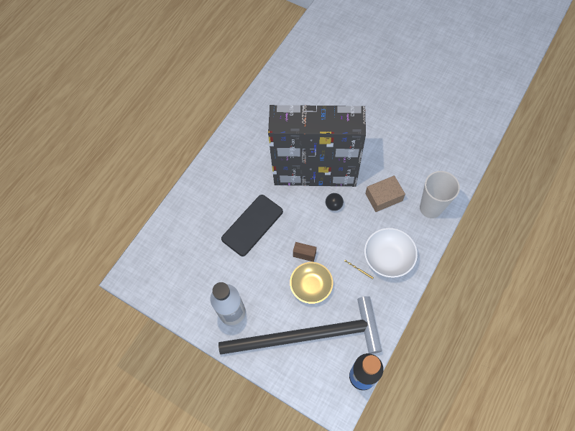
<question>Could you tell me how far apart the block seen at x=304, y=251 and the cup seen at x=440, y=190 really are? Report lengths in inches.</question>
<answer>12.7 inches</answer>
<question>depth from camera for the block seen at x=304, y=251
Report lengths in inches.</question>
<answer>43.9 inches</answer>
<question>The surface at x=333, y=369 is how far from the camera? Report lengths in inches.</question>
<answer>41.3 inches</answer>
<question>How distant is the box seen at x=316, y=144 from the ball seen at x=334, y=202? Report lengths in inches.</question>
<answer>6.2 inches</answer>
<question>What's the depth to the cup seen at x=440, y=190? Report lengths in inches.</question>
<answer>45.3 inches</answer>
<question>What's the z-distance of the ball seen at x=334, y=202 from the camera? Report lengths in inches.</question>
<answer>45.4 inches</answer>
